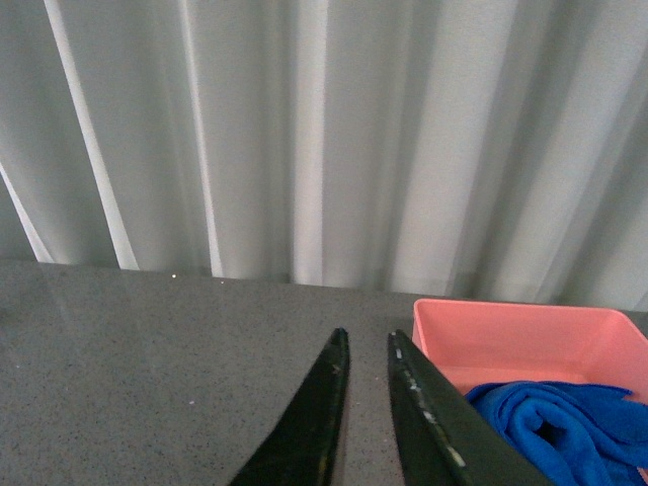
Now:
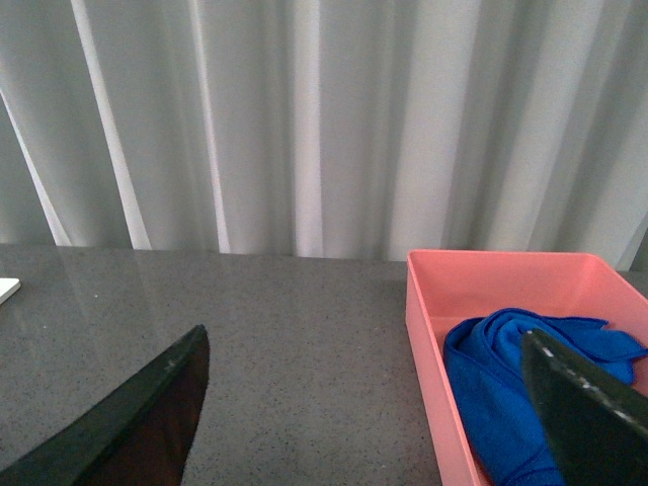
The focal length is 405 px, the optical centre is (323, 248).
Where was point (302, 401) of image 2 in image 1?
hidden
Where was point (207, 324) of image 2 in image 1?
[194, 368]
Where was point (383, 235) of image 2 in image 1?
[387, 263]
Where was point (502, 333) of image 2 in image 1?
[519, 417]
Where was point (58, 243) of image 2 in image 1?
[39, 259]
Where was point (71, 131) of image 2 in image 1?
[49, 143]
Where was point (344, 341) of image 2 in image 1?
hidden
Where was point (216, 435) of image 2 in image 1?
out of view
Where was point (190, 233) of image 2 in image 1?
[181, 252]
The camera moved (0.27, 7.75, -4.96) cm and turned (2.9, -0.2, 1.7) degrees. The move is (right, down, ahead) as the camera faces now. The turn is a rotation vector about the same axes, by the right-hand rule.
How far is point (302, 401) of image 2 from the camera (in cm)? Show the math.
In image 1: hidden, so can't triangulate
Depth ≈ 43.1 cm
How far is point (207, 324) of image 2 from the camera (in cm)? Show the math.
In image 1: (194, 368)
Lens distortion: small
Corrected for the turn = (194, 368) rotated by (-2.9, 0.2, -1.7) degrees = (197, 394)
Parallax in y = 394 − 324 = 70 px
Pixels from centre = 394 − 248 = 146 px
Depth = (focal length × move down − pixels from centre × move ahead) ÷ parallax = (405 × 7.75 − 146 × (-4.96)) ÷ 70 = (3138.75 − (-724.16)) ÷ 70 = 3862.91 ÷ 70 = 55.2 cm
